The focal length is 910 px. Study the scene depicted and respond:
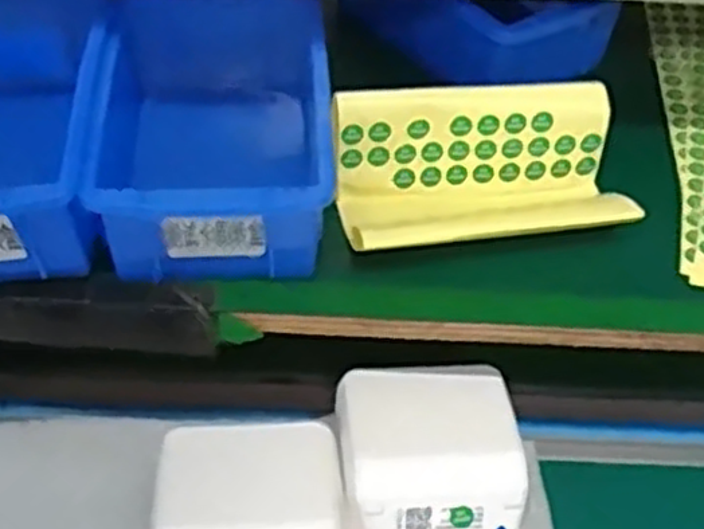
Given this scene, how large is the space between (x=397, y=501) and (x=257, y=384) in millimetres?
135

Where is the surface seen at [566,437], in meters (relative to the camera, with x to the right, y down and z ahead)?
(0.109, 0.088, 0.462)

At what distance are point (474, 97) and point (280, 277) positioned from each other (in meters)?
0.12

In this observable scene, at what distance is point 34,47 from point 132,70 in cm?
5.2

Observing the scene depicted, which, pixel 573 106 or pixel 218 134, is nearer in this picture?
pixel 573 106

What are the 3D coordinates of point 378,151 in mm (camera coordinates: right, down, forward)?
(11, -50, 404)

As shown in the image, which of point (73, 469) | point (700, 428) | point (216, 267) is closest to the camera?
point (216, 267)

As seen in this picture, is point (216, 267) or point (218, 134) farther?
point (218, 134)

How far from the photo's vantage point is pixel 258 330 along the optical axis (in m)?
0.38

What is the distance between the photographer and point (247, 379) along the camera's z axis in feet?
1.58

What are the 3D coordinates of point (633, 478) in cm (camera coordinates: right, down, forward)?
(14.1, 10.7, 45.4)

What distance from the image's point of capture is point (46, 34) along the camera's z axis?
44.3 centimetres

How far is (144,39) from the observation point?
0.43 m

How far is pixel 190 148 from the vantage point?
44.3 cm

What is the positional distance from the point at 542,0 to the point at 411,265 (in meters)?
0.14

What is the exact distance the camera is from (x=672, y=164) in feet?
1.45

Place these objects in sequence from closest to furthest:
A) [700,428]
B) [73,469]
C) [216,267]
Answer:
[216,267] < [73,469] < [700,428]

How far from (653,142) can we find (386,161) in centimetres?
14.2

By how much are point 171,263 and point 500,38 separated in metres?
0.19

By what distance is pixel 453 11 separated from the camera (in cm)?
43.0

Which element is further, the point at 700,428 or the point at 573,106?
the point at 700,428

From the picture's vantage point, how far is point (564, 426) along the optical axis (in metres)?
0.47

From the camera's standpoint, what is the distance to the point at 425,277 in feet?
1.30
